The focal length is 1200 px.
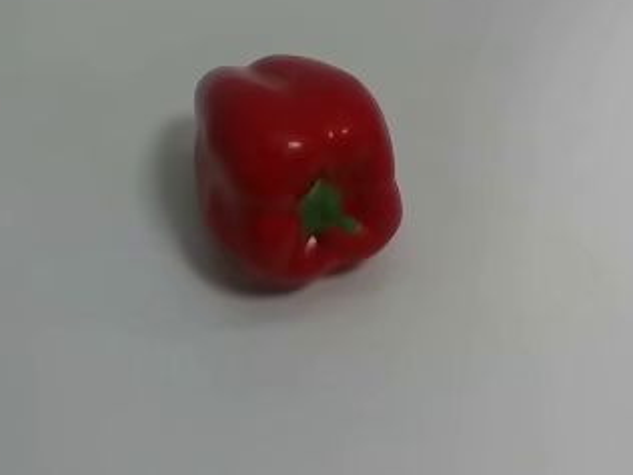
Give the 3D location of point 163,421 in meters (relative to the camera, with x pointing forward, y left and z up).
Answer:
(0.423, 0.054, -0.065)

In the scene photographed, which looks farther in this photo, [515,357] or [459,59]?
[459,59]

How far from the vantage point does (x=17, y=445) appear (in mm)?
415

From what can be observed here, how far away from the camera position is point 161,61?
20.93 inches

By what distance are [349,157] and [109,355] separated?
0.11 meters

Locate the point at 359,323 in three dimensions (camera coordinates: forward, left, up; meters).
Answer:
(0.452, -0.016, -0.032)

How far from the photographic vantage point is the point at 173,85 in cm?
52.3

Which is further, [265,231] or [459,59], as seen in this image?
[459,59]

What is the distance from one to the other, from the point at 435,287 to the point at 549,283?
43 millimetres

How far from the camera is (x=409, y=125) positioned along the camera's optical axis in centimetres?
51.4

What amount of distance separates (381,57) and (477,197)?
0.287 feet

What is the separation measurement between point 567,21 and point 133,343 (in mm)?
255

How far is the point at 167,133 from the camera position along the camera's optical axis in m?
0.51

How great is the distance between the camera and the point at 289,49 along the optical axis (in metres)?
0.54

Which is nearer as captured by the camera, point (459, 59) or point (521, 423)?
point (521, 423)

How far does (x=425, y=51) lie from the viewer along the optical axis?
54.2cm

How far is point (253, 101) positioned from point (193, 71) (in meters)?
0.10

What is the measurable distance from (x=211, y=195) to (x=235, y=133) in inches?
1.10

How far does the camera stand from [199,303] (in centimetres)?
45.4

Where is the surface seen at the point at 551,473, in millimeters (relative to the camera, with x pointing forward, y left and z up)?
(417, -79, -80)

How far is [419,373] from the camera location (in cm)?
43.9
